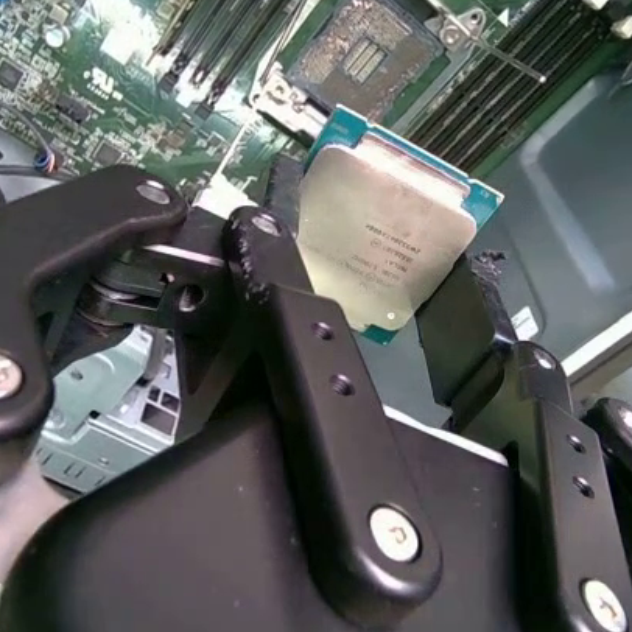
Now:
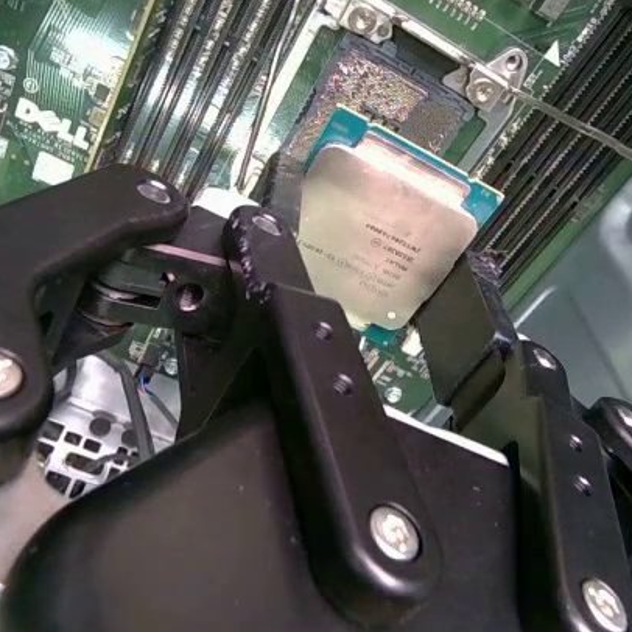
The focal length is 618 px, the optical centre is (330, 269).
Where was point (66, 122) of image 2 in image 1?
[137, 9]
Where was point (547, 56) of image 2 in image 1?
[499, 18]
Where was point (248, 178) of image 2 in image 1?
[269, 76]
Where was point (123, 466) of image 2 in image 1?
hidden
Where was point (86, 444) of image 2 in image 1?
hidden
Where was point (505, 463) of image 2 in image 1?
on the gripper
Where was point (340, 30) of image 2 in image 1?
out of view
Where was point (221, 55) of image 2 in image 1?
out of view
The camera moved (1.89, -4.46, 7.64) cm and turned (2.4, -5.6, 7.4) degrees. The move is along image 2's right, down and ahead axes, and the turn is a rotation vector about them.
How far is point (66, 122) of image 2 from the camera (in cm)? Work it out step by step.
Match in image 1: (137, 9)
Lens distortion: small
With the camera's turn undone = (137, 9) rotated by (-2.4, 5.6, -7.4) degrees = (175, 67)
Parallax in x = 175 - 66 = 109 px
Pixels from centre = 175 - 330 = -155 px
Depth = (focal length * move right - pixels from centre * move ahead) / parallax = (618 * 1.89 - (-155) * 7.64) / 109 = (1168.02 - (-1184.2)) / 109 = 2352.22 / 109 = 21.6 cm
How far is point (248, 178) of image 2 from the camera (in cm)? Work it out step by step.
Match in image 1: (269, 76)
Lens distortion: small
With the camera's turn undone = (269, 76) rotated by (-2.4, 5.6, -7.4) degrees = (308, 111)
Parallax in y = 111 - 178 = -67 px
Pixels from centre = 111 - 269 = -158 px
Depth = (focal length * move down - pixels from centre * move ahead) / parallax = (618 * (-4.46) - (-158) * 7.64) / (-67) = (-2756.28 - (-1207.12)) / (-67) = -1549.16 / (-67) = 23.1 cm
